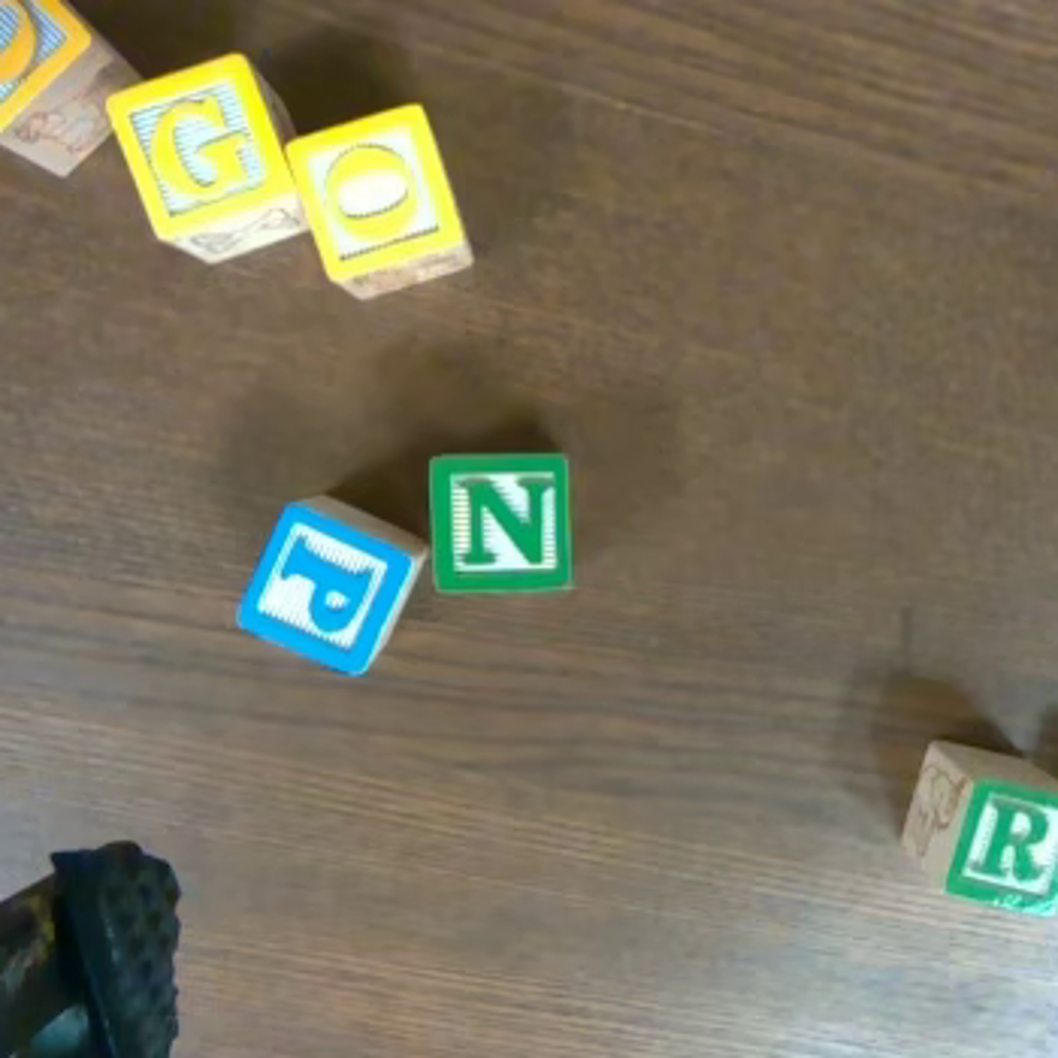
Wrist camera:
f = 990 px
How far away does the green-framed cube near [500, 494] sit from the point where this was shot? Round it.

about 0.22 metres

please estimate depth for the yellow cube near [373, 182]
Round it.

about 0.21 metres

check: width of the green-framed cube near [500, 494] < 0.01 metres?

no

